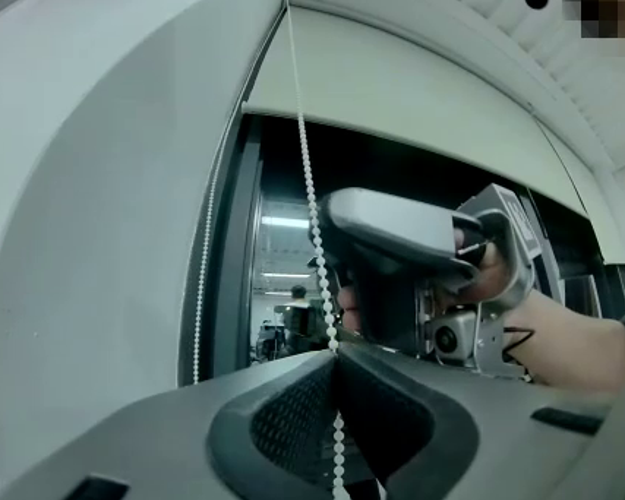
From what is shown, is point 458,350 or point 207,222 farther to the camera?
point 207,222

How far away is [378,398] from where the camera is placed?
74 mm

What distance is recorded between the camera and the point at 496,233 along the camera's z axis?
0.14m

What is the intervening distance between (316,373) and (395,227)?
86mm

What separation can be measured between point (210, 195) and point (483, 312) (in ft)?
1.17

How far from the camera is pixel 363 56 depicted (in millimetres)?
549

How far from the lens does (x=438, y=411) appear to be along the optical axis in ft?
0.17

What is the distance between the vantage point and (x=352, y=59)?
1.706 feet

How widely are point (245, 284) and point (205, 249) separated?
0.243 ft

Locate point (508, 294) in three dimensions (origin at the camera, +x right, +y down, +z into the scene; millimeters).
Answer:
(147, 35, 129)

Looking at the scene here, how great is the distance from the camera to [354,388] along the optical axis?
87 millimetres

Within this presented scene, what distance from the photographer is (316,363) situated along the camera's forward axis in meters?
0.09

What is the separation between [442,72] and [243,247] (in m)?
1.06

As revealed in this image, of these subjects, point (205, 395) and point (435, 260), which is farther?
point (435, 260)

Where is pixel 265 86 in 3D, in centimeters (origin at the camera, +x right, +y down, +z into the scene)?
(-10.1, -33.3, 38.6)

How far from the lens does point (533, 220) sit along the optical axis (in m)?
0.49

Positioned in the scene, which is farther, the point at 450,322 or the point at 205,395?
the point at 450,322

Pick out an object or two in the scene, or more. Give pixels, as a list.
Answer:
- bead chain (311, 186)
